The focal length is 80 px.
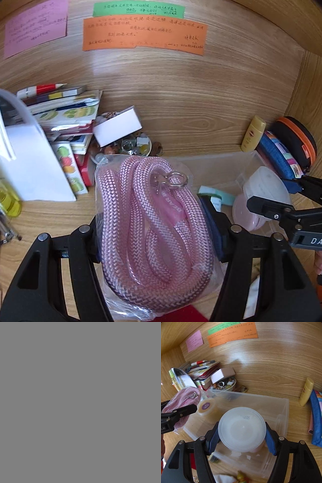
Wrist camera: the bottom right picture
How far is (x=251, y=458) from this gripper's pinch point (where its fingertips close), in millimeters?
98

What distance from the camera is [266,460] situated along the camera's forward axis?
0.13m

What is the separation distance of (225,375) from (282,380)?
0.20 metres

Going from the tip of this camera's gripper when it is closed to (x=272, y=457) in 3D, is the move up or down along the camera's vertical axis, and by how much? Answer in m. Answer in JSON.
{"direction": "down", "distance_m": 0.090}

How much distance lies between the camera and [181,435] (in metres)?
0.21

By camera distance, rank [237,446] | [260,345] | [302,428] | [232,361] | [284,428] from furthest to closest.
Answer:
[232,361], [260,345], [302,428], [284,428], [237,446]

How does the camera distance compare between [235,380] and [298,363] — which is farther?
[235,380]

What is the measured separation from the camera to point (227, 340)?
20.8cm

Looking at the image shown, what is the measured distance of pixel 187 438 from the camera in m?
0.21

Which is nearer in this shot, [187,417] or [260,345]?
[187,417]

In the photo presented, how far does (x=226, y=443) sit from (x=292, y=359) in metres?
0.27

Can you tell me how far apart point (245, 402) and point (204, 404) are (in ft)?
0.41

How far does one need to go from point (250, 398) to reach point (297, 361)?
0.20 metres

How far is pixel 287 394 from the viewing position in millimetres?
263

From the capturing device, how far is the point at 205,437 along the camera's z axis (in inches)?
2.93

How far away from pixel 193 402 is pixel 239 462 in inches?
6.78

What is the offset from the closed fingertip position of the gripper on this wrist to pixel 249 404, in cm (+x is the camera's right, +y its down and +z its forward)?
(2.2, -3.3, 9.0)

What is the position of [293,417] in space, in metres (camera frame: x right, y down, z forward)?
(0.164, 0.046, 0.197)

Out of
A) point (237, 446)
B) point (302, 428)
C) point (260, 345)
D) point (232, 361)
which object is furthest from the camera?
point (232, 361)

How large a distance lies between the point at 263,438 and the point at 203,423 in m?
0.23

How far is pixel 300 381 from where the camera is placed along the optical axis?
0.670 feet

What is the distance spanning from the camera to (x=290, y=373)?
0.680 feet

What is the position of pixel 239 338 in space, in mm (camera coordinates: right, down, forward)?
(-7, -215, 191)

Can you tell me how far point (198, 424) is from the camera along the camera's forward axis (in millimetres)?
246

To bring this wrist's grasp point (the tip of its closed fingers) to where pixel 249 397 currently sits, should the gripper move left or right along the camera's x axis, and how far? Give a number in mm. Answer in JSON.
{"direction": "right", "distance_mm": 21}

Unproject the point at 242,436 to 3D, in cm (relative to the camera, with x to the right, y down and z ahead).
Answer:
(0.2, 4.0, 8.6)

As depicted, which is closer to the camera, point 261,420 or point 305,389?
point 261,420
